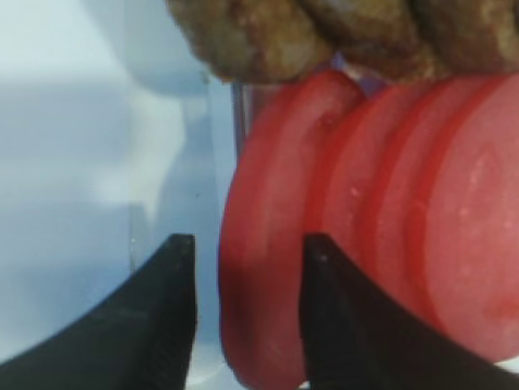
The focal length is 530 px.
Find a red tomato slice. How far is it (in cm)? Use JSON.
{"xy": [264, 213], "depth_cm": 11.0}
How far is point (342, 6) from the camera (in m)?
0.098
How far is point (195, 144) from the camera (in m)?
0.168
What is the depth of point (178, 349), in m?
0.100
